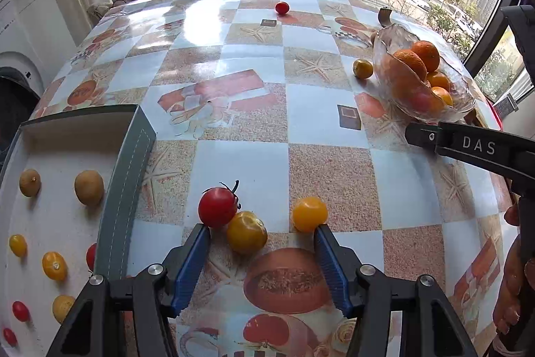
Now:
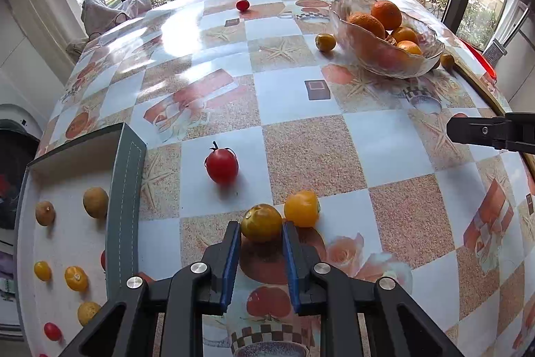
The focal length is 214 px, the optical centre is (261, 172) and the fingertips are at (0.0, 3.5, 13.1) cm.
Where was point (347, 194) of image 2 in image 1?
[363, 233]
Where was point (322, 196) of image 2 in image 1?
[338, 231]
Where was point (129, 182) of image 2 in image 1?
[132, 174]
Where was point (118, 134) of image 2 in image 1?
[129, 117]
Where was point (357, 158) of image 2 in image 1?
[377, 198]
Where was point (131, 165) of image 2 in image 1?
[137, 155]
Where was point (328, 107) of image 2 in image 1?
[358, 138]
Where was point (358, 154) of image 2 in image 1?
[379, 193]
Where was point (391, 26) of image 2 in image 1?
[427, 68]
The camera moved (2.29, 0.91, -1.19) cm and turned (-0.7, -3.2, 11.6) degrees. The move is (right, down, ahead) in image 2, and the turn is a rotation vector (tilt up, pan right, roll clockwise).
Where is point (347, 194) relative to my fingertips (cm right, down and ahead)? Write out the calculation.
Same point in image 1: (363, 233)
Lens distortion: too large to triangulate
Depth by eye ≈ 13.4 cm
Right of the camera ≈ 5.7 cm
Down from the camera ≈ 1.4 cm
Offset = (right, down, depth) - fingertips = (5.7, 1.4, 13.4) - (0.0, 3.5, 13.1) = (5.7, -2.1, 0.3) cm
Would closing now pinch that exact spot? no
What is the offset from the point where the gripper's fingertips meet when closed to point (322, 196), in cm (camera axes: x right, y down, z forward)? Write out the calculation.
Same point in image 1: (338, 231)
Lens distortion: too large to triangulate
Depth by eye ≈ 13.6 cm
Right of the camera = (x - centre x) × depth / focal length = (322 - 261) × 13.6 / 214 = 3.9 cm
Down from the camera = (y - centre y) × depth / focal length = (196 - 172) × 13.6 / 214 = 1.5 cm
Offset = (right, down, depth) - fingertips = (3.9, 1.5, 13.6) - (0.0, 3.5, 13.1) = (3.9, -2.0, 0.5) cm
Would closing now pinch that exact spot? maybe
